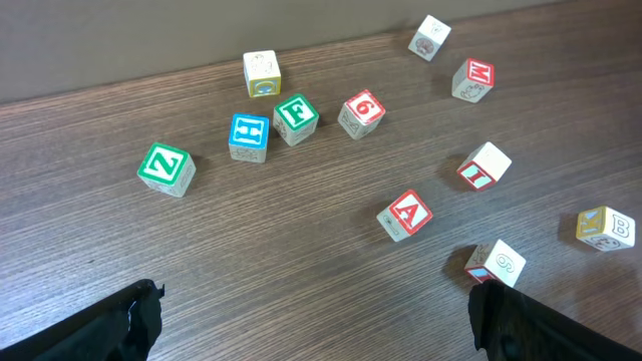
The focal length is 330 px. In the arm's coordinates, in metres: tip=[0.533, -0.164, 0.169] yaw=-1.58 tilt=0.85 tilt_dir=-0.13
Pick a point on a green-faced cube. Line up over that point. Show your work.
Green-faced cube: at (295, 120)
Spot straight below the gripper: (287, 306)
Gap right in the picture ~ -0.002 m
Gap up in the picture ~ 0.151 m
Picture right, in the arm's axes = (cos(yaw), sin(yaw)) = (cos(-1.58), sin(-1.58)) = (-0.009, -1.000)
Picture up, in the arm's axes = (-sin(yaw), cos(yaw)) = (1.000, -0.009)
Move = gap right * picture right + gap up * picture up = -0.002 * (-0.009, -1.000) + 0.151 * (1.000, -0.009) = (0.151, 0.001) m
New position = tip + move = (0.533, -0.164) + (0.151, 0.001) = (0.684, -0.163) m
Length of the move = sqrt(0.151**2 + 0.001**2) = 0.151 m
Lined up before the move (within 0.02 m)? 0.151 >= 0.02, so no
